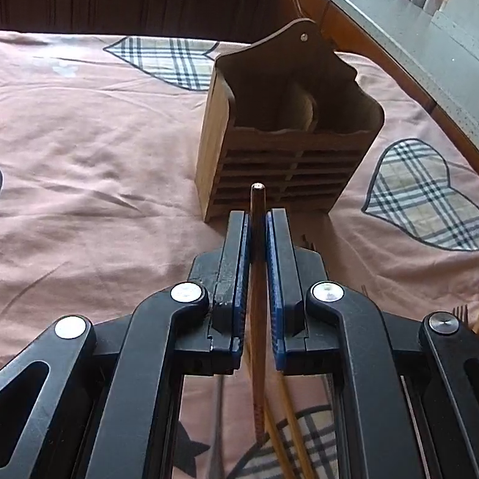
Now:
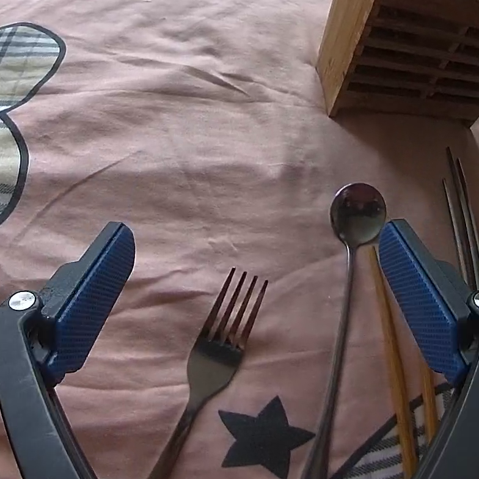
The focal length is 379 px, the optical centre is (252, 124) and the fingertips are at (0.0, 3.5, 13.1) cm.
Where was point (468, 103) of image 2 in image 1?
[319, 198]
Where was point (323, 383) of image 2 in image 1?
[210, 412]
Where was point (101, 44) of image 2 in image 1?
[28, 171]
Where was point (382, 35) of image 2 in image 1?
[233, 167]
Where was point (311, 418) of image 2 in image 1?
[206, 435]
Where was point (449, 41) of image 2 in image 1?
[289, 162]
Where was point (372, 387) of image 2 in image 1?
[246, 413]
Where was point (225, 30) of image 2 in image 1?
[121, 155]
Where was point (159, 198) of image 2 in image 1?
[84, 295]
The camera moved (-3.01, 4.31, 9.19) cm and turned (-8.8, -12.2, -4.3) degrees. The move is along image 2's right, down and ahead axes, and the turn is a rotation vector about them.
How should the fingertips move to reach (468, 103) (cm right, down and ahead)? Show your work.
Match in image 1: (319, 198)
Lens distortion: too large to triangulate
Depth ≈ 26.9 cm
Right of the camera ≈ 17.4 cm
Down from the camera ≈ -1.7 cm
From the fingertips = (right, down, depth) − fingertips = (17.4, -1.7, 26.9) − (0.0, 3.5, 13.1) = (17.4, -5.2, 13.8) cm
Between the fingers? no
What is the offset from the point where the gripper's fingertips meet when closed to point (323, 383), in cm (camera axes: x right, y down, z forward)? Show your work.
Match in image 1: (210, 412)
Lens distortion: too large to triangulate
Depth ≈ 14.8 cm
Right of the camera ≈ 3.4 cm
Down from the camera ≈ 12.5 cm
From the fingertips = (right, down, depth) − fingertips = (3.4, 12.5, 14.8) − (0.0, 3.5, 13.1) = (3.4, 9.0, 1.7) cm
Between the fingers? no
